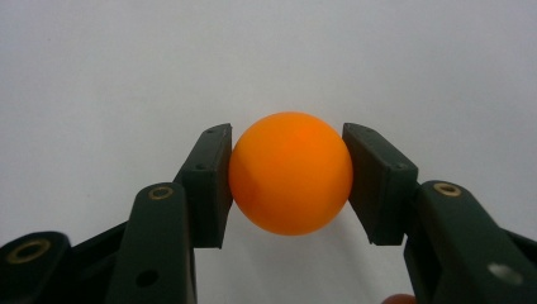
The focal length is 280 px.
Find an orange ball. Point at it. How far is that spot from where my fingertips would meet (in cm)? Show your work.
Where the fingertips would meet: at (289, 167), depth ≈ 11.2 cm
Orange ball: at (289, 161), depth ≈ 8.5 cm
Forward = object depth − fingertip depth = 8.5 − 11.2 = -2.7 cm
Right of the fingertips ≈ -0.2 cm
Down from the fingertips ≈ -0.4 cm
Total distance = √(forward² + right² + down²) = √((-2.7)² + (-0.2)² + (-0.4)²) = 2.7 cm
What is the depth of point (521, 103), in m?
0.141
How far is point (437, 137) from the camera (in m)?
0.143
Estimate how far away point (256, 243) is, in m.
0.141
